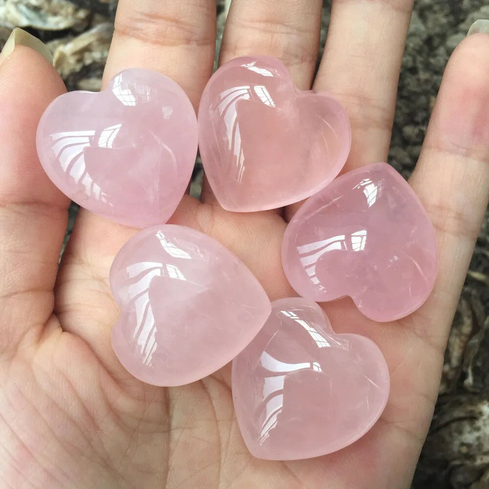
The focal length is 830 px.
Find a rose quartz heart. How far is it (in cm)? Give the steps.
Position in the image: (305, 385)
Endpoints: (245, 442), (363, 336)
Size in pixels = sqrt((363 - 245)**2 + (442 - 336)**2) = 159 px
Physical size ~ 3.0 cm
Distance = focal length * physical size / size in pixels = 830 * 3.0 / 159 = 15.7 cm
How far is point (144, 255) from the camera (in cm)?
15.5
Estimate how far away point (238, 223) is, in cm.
17.3
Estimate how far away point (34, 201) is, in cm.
15.4
